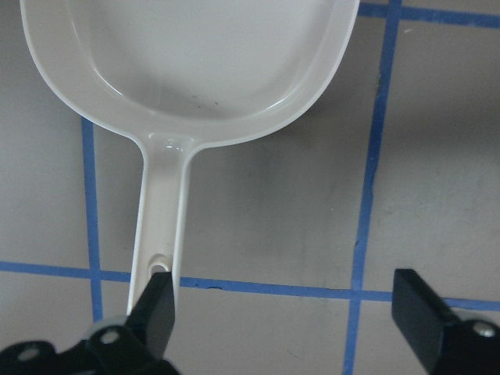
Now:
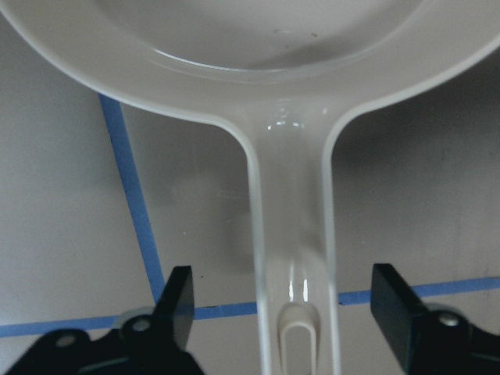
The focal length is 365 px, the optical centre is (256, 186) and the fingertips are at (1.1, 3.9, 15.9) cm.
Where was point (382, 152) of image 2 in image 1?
[255, 184]
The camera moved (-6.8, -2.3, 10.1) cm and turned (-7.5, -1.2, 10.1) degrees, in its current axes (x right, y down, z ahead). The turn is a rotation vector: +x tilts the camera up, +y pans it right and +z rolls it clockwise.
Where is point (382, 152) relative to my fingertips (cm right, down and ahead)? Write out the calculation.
Match in image 1: (255, 184)
Lens distortion: small
With the camera's turn undone = (255, 184) rotated by (7.5, 1.2, -10.1) degrees = (258, 136)
Shift in x = 258 - 382 = -124 px
Pixels from centre = 258 - 256 = 2 px
Depth = (focal length * move right - pixels from centre * move ahead) / shift = (365 * (-6.8) - 2 * 10.1) / (-124) = (-2482 - 20.2) / (-124) = -2502.2 / (-124) = 20.2 cm
Right of the camera = (x - centre x) * depth / focal length = (382 - 256) * 20.2 / 365 = 7.0 cm
Down from the camera = (y - centre y) * depth / focal length = (152 - 186) * 20.2 / 365 = -1.9 cm
From the fingertips = (right, down, depth) - fingertips = (7.0, -1.9, 20.2) - (1.1, 3.9, 15.9) = (5.9, -5.8, 4.3) cm
Between the fingers? no
